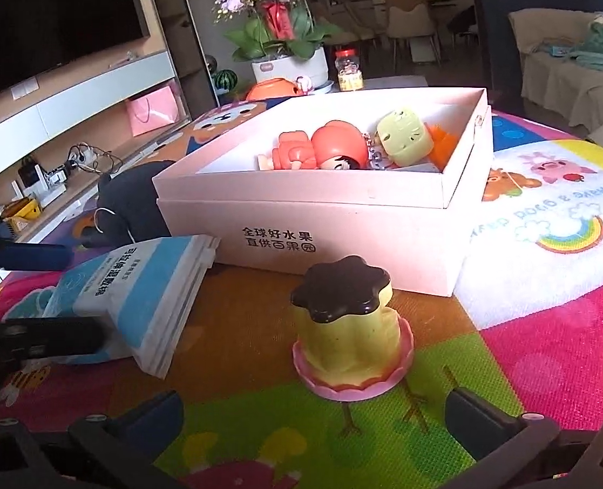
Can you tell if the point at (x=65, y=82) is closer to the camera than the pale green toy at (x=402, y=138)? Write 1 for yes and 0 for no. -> 0
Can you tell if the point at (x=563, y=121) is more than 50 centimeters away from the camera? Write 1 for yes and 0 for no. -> 1
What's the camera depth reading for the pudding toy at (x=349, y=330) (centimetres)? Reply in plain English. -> 14.7 centimeters.
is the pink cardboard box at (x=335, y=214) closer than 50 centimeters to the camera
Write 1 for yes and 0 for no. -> 1
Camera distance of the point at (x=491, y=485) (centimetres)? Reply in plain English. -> Around 5.4 centimeters.
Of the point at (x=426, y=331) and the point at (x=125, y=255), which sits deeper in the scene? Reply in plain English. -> The point at (x=125, y=255), I'd say.
